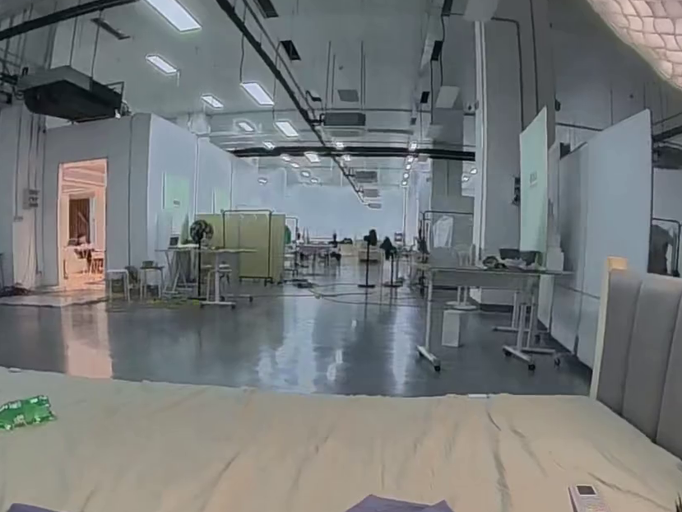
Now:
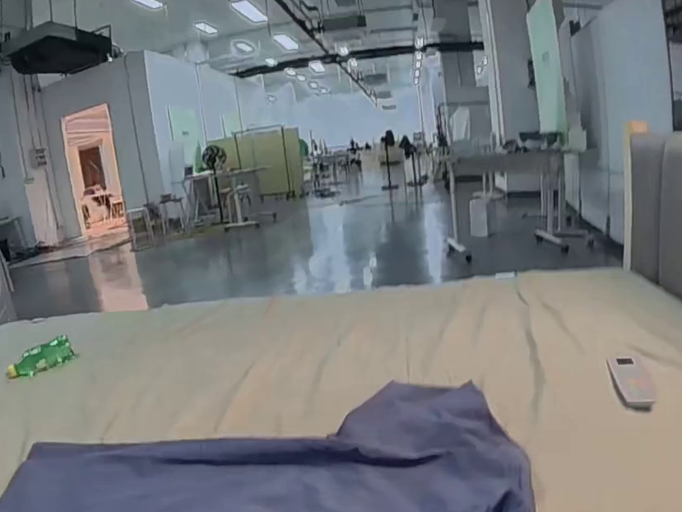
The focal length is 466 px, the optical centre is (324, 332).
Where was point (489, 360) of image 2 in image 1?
[459, 481]
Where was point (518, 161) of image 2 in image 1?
[495, 277]
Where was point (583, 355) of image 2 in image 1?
[547, 481]
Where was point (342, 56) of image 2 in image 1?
[337, 150]
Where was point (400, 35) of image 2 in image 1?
[395, 137]
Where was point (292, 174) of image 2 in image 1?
[273, 260]
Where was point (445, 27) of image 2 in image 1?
[440, 134]
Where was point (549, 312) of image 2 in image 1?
[517, 437]
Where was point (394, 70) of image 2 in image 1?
[385, 170]
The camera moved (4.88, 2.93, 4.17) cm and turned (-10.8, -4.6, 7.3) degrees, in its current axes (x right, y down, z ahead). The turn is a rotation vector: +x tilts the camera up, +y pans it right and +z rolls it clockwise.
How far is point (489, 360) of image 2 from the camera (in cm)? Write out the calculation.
Same point in image 1: (459, 481)
Lens distortion: too large to triangulate
Depth ≈ 71.1 cm
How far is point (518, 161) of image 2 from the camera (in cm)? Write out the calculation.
Same point in image 1: (495, 277)
Lens distortion: too large to triangulate
Depth ≈ 300.2 cm
